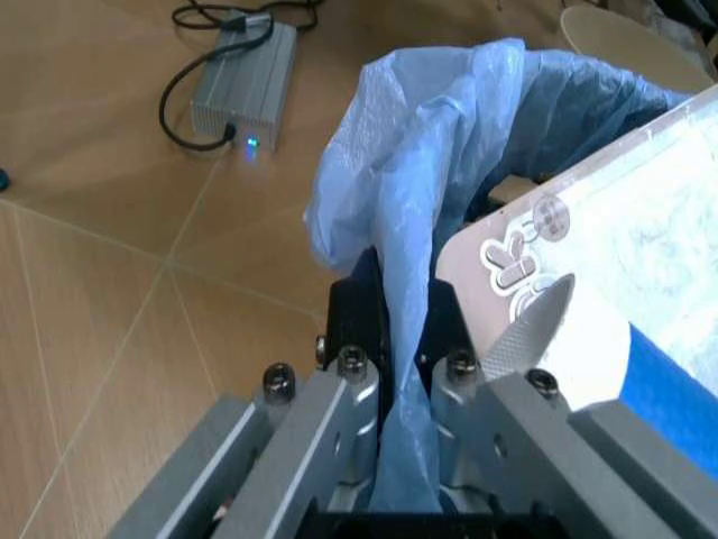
what depth is pixel (56, 512) at
A rough figure will do. Tell me briefly. Answer: Around 329 millimeters.
For my depth test, please say which of pixel (456, 36) and pixel (670, 316) is the farther object. Answer in a sentence. Answer: I'd go with pixel (456, 36).
Quick one: pixel (616, 122) or pixel (199, 362), which is farther out from the camera? Tell me briefly. Answer: Pixel (199, 362), I'd say.
If you measured from the camera, would pixel (480, 32) or pixel (534, 138) be closer? Tell me briefly. Answer: Should be pixel (534, 138).
Calculate the distance from pixel (199, 362) to pixel (480, 32). A rough figure will do. Tell me briefly. Answer: Straight line: 1008 millimeters.
I need the actual distance from pixel (56, 512) to pixel (534, 138), not the on-screen one. A rough figure will do. Tell me briefly. Answer: Around 444 millimeters, point to point.
